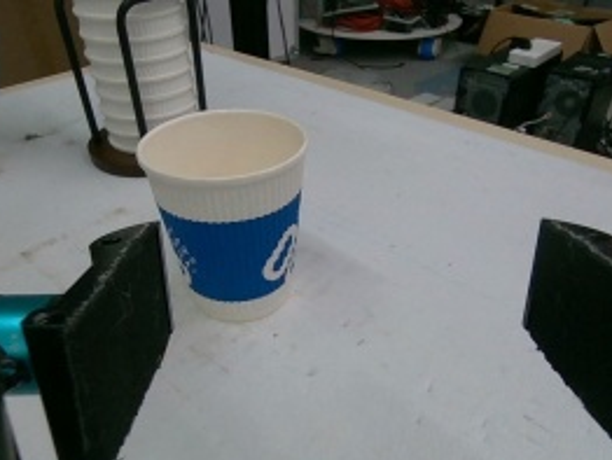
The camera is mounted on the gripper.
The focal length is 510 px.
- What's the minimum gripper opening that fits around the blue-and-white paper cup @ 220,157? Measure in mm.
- roughly 63 millimetres
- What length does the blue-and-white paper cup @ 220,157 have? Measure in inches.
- 4.3 inches, roughly.
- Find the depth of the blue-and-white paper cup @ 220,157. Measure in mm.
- About 271 millimetres.
